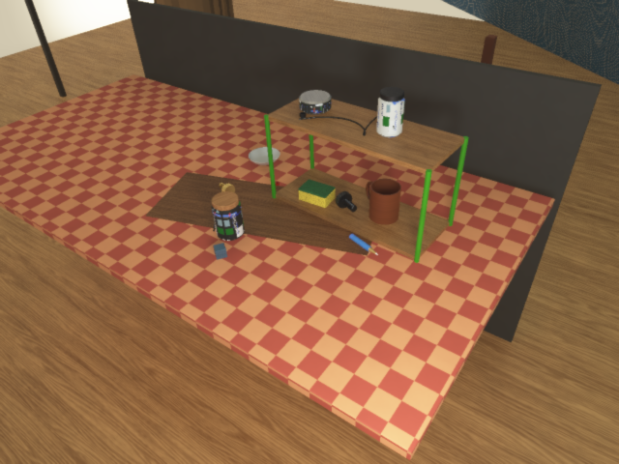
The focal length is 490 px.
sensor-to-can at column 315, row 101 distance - 4.1 ft
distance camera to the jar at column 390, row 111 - 3.7 ft
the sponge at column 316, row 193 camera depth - 4.5 ft
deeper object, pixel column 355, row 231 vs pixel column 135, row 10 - Pixel column 135, row 10
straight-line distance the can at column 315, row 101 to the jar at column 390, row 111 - 0.7 ft
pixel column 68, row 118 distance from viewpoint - 6.3 ft
